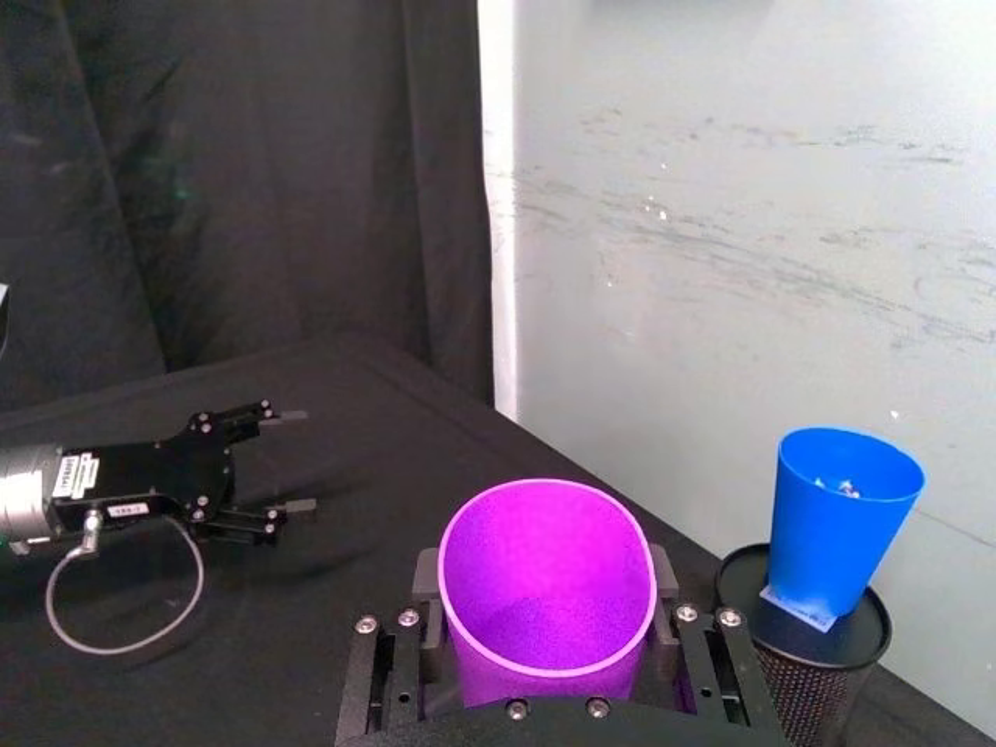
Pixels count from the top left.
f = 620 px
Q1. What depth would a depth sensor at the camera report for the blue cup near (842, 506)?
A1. 27.3 cm

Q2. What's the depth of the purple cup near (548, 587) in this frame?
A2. 17.3 cm

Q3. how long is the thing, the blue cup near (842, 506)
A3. 9.6 cm

